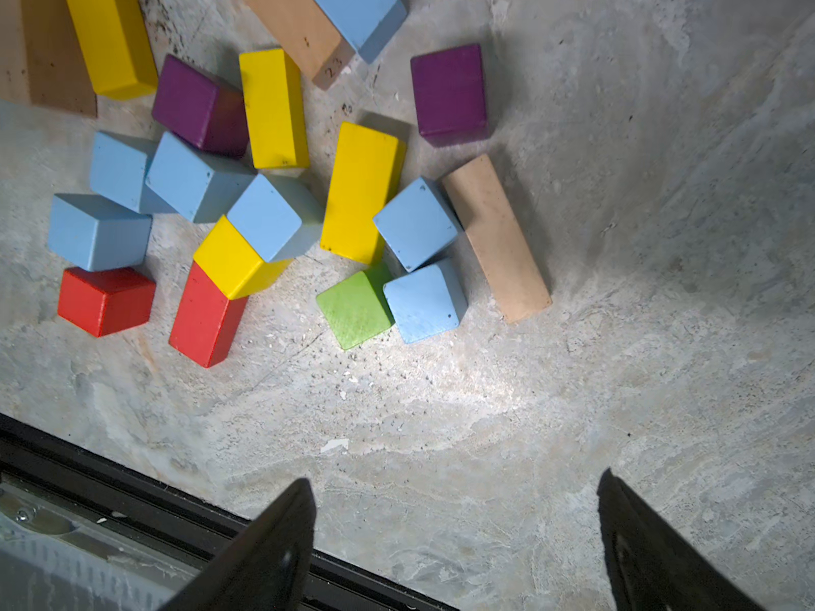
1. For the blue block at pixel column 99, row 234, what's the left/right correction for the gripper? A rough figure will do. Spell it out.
Nineteen centimetres to the left.
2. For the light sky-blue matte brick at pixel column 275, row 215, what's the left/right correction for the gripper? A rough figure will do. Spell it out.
Eight centimetres to the left.
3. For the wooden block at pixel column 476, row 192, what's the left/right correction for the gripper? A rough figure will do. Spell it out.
One centimetre to the right.
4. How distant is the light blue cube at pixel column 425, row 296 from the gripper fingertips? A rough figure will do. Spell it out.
Nine centimetres.
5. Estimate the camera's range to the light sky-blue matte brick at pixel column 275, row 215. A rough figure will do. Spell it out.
Sixteen centimetres.
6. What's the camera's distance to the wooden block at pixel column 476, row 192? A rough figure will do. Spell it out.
Sixteen centimetres.
